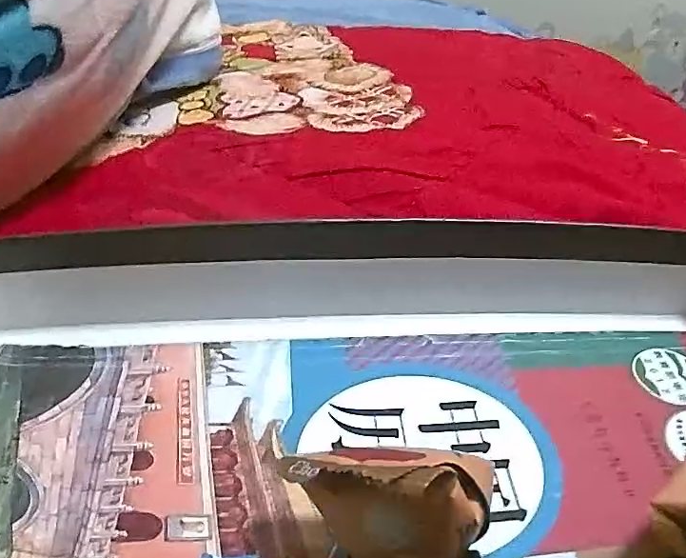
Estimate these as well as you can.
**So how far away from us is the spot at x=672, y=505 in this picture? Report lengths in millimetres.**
162 mm.

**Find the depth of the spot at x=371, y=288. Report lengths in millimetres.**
258 mm.

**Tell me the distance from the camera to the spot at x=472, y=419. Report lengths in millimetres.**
218 mm.

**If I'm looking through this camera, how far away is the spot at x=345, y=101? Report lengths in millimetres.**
480 mm.

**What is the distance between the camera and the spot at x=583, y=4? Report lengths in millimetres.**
1251 mm.

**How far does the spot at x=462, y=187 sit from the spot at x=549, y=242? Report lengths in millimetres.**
114 mm.

